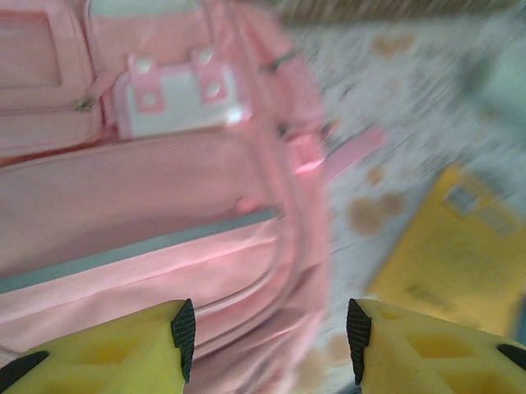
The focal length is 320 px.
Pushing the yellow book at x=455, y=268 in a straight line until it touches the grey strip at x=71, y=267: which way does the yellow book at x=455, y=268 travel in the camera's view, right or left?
left
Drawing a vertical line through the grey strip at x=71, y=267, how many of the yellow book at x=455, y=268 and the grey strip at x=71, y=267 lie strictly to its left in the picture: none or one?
none
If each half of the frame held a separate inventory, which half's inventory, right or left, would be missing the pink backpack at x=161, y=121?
right
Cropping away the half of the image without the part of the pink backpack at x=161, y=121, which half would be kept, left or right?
left
